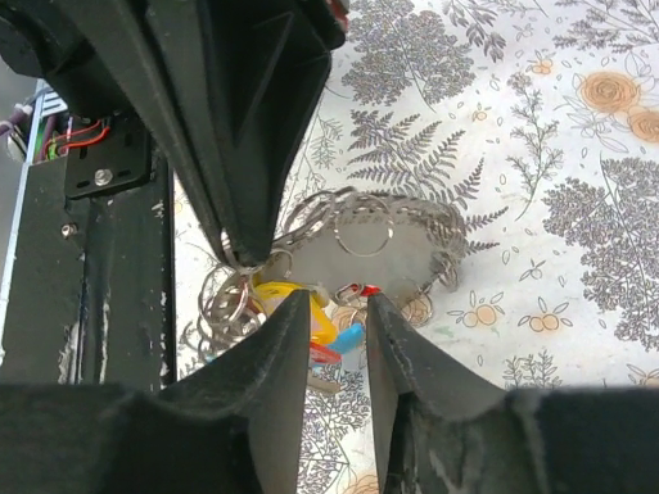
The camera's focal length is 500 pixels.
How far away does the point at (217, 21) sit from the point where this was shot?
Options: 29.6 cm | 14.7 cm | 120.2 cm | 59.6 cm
14.7 cm
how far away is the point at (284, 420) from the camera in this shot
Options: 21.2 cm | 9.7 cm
9.7 cm
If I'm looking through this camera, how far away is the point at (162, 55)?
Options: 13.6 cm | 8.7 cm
13.6 cm
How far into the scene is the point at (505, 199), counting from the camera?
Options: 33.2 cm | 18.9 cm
33.2 cm
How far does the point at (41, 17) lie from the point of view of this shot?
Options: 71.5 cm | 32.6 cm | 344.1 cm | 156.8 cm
32.6 cm
